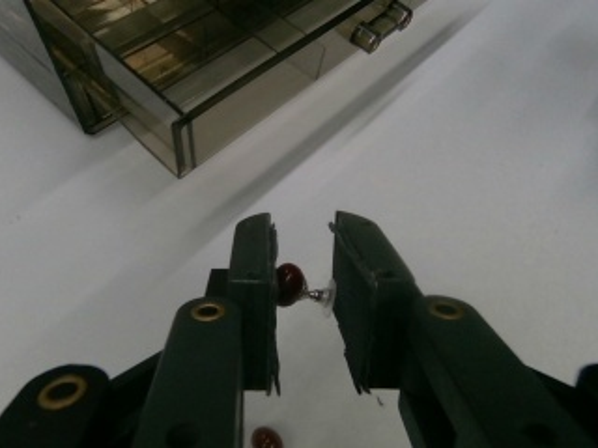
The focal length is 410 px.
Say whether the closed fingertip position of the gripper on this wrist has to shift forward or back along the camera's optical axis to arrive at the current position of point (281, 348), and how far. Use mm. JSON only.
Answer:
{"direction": "forward", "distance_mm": 39}

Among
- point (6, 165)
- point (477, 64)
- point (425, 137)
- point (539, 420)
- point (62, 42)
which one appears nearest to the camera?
point (539, 420)

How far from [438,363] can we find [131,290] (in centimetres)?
12.9

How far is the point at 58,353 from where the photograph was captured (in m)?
0.141

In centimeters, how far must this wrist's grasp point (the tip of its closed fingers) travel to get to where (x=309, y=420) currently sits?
6.7

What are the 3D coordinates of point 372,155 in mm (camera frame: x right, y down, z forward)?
(36, -34, 208)

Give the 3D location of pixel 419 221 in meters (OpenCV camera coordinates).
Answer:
(0.054, -0.001, 0.190)

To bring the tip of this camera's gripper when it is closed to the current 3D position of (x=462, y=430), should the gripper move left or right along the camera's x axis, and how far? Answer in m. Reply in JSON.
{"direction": "right", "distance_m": 0.022}

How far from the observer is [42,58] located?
0.160 meters

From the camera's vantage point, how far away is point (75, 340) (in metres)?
0.144

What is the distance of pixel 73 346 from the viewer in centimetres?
14.3

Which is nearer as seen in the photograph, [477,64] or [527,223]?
[527,223]

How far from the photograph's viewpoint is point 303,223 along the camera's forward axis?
0.598ft

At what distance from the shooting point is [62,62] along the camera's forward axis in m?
0.156

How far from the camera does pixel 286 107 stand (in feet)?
0.722

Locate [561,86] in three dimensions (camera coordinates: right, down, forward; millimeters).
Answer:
(153, -80, 251)

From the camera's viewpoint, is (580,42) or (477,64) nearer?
(477,64)

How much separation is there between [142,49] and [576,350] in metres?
0.249

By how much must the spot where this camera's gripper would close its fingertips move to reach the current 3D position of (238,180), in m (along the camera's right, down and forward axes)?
(-0.028, -0.028, 0.077)

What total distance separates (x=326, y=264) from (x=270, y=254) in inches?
3.56

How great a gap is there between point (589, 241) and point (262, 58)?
0.622 ft

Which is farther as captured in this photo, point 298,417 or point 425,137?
point 425,137

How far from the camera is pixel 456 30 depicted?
27.2cm

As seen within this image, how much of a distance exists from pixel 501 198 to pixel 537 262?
0.034 metres

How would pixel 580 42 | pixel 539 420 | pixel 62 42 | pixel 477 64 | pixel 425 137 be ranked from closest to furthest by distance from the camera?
pixel 539 420
pixel 62 42
pixel 425 137
pixel 477 64
pixel 580 42

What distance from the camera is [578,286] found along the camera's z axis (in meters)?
0.181

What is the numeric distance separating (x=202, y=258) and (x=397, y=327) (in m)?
0.109
